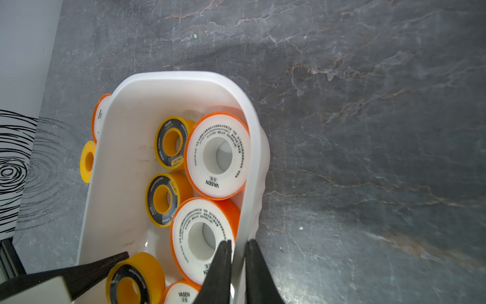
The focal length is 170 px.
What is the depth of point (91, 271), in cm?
14.8
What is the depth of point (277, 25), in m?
0.161
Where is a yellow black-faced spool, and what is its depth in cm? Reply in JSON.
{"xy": [174, 129], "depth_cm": 18.1}
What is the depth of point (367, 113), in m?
0.125
